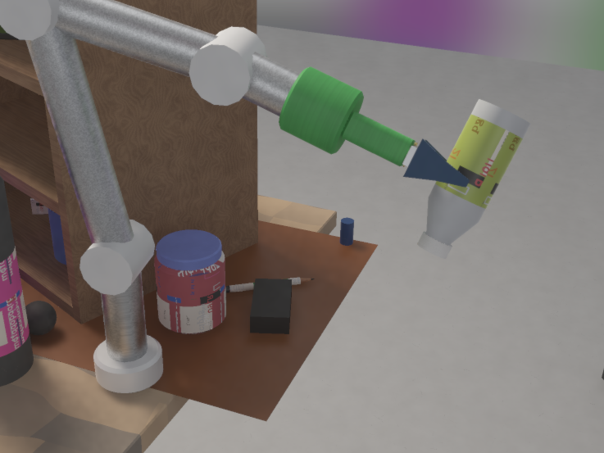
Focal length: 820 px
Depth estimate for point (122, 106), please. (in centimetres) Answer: About 97.3 centimeters
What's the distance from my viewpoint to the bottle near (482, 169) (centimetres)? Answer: About 73.0 centimeters
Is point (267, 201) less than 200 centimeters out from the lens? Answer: Yes
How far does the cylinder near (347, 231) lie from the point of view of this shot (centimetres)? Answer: About 122.5 centimeters
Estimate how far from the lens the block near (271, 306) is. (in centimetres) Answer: About 104.4 centimeters
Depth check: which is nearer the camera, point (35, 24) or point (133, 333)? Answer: Point (35, 24)
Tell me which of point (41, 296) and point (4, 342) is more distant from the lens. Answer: Point (41, 296)
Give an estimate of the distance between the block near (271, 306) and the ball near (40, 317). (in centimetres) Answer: About 28.4 centimeters
